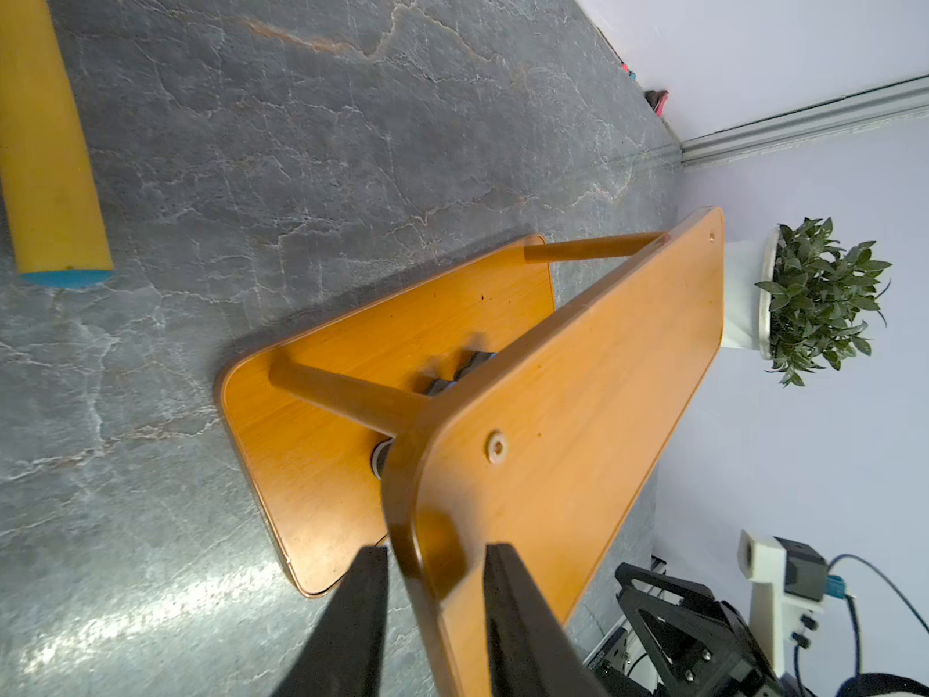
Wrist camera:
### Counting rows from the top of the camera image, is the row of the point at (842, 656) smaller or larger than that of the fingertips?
Larger.

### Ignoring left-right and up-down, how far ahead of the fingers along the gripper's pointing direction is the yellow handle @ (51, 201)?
Approximately 71mm.

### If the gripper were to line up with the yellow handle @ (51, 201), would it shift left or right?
Left.

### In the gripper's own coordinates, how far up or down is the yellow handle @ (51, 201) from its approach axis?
69mm up.

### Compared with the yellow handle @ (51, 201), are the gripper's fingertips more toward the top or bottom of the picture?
Bottom.

